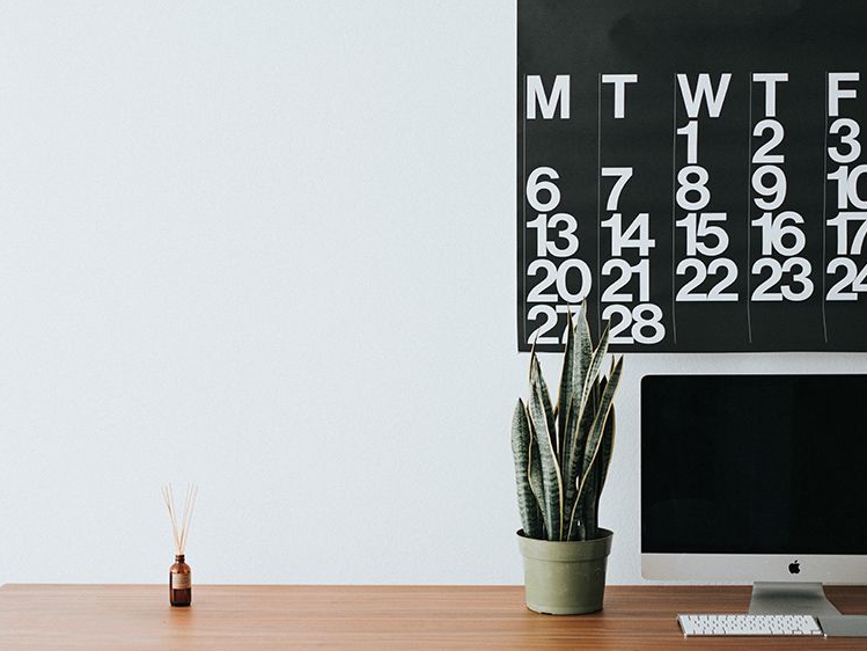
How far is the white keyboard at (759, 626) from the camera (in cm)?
215.8
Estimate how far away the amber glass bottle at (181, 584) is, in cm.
239.8
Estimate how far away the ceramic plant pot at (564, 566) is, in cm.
227.5
